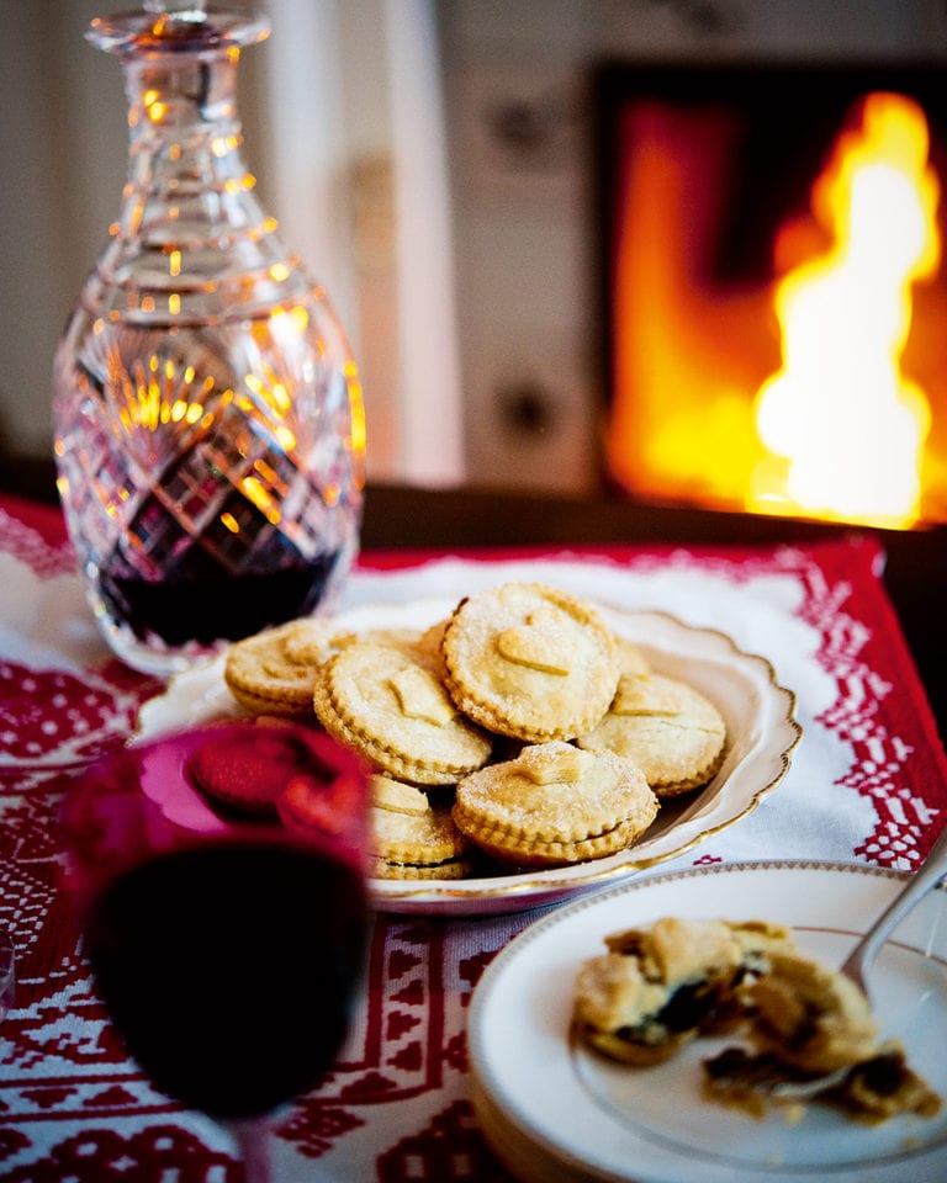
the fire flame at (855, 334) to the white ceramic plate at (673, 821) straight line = 117.9 cm
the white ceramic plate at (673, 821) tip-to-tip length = 26.5 cm
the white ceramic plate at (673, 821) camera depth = 85.1 cm
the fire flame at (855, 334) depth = 195.5 cm
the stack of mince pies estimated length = 19.3 cm
